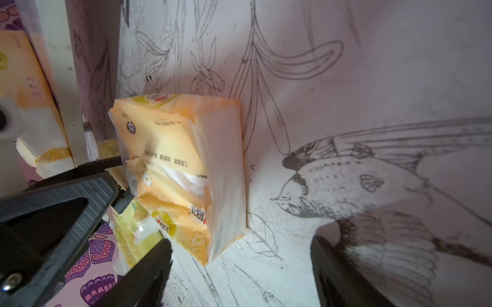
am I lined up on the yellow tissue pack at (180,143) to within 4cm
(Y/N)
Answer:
N
